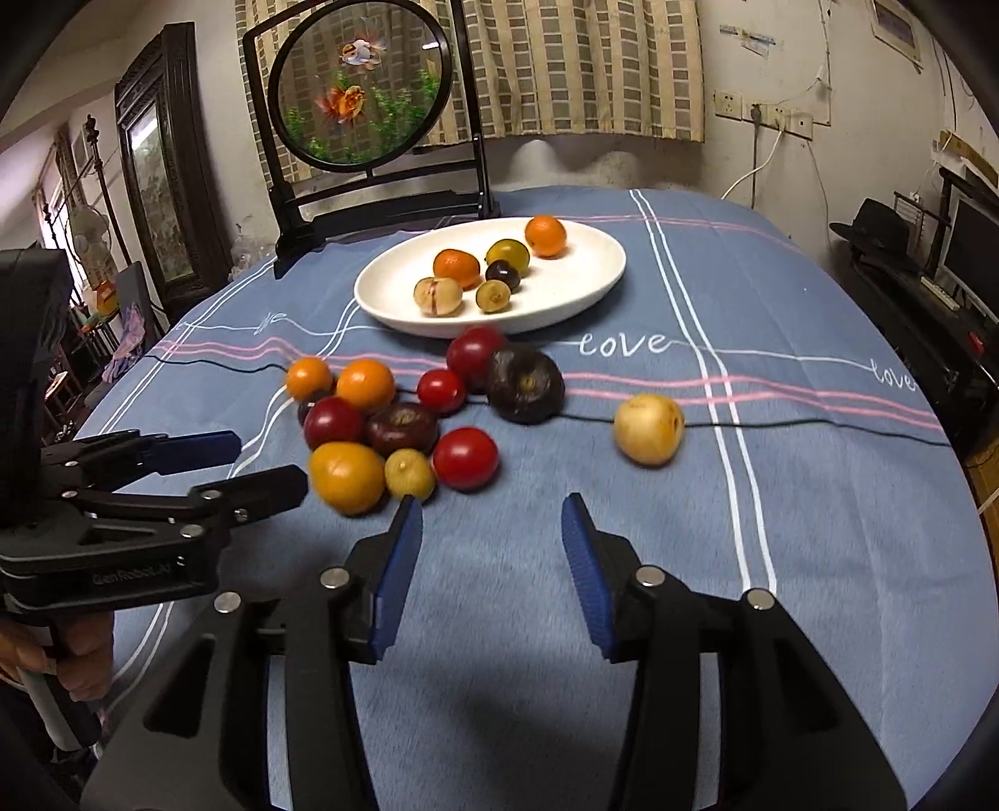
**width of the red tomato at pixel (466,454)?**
3.3 cm.

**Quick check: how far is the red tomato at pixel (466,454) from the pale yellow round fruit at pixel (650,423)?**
9.1 cm.

